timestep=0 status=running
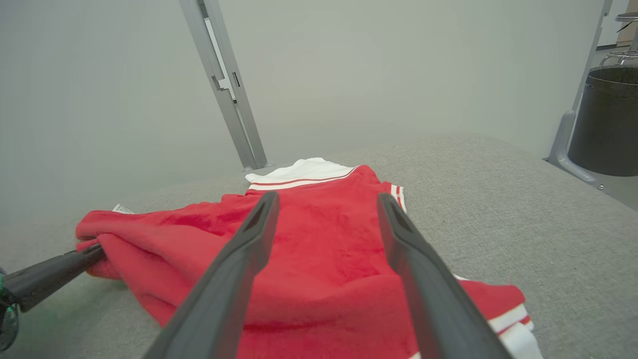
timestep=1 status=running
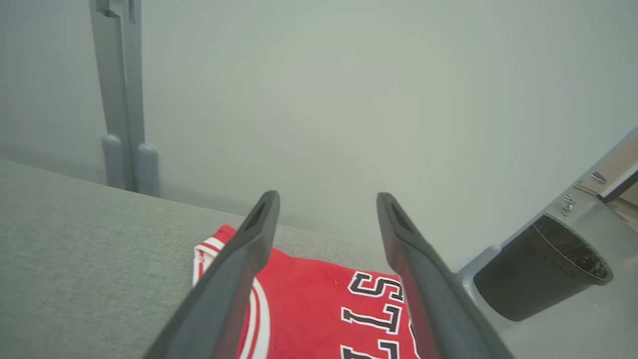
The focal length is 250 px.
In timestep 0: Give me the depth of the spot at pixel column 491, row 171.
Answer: Estimated at 321 millimeters.
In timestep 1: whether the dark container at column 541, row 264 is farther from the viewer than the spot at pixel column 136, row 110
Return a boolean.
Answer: true
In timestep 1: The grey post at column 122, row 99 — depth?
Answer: It's 454 millimeters away.
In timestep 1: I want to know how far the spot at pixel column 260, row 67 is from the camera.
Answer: The camera is 428 millimeters from the spot at pixel column 260, row 67.
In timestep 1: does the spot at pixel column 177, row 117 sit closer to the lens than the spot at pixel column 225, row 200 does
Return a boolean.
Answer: true
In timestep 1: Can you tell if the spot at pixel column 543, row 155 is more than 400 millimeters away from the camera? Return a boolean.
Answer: true
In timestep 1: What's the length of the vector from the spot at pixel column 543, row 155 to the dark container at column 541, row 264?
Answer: roughly 381 millimeters
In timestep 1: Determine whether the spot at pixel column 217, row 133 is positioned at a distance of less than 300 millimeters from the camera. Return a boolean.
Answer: false
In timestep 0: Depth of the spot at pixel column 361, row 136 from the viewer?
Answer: I'd say 729 millimeters.
